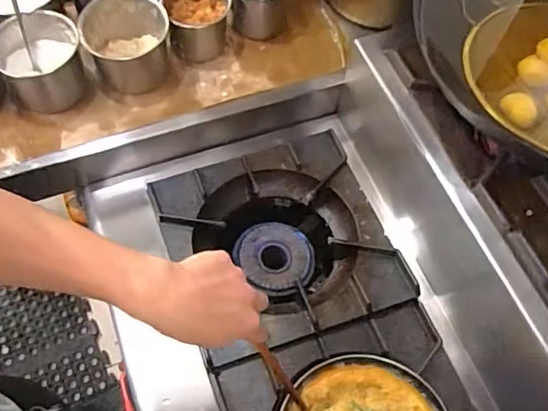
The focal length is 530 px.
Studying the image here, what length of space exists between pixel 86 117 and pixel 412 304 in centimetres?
52.7

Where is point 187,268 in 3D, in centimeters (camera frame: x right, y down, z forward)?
(-7.0, 5.0, 41.6)

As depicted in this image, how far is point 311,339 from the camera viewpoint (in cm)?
69.4

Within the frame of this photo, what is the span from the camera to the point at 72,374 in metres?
1.306

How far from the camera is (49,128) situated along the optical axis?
2.457 feet

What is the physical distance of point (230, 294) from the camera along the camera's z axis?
42.1 centimetres

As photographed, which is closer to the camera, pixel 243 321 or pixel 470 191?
pixel 243 321

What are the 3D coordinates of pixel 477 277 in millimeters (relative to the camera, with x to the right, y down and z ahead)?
(286, 104, 765)

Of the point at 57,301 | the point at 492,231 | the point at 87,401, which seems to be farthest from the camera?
the point at 57,301

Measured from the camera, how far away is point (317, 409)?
0.605 m

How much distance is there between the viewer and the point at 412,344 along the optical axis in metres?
0.694

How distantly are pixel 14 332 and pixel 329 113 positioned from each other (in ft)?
3.433

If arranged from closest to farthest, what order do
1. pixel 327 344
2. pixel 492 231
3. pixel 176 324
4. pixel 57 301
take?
pixel 176 324, pixel 492 231, pixel 327 344, pixel 57 301

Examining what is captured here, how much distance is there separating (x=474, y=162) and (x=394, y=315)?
0.217 m

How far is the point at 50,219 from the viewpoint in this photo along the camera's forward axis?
39.3 cm

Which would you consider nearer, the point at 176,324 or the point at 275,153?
the point at 176,324

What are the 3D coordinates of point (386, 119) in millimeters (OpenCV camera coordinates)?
(170, -129, 846)

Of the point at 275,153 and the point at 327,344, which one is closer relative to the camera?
the point at 327,344

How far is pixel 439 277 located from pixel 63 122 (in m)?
0.594

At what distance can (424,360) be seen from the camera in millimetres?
689

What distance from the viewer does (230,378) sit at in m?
0.657

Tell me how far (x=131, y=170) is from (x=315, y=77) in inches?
12.20

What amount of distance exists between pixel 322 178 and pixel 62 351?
929 mm
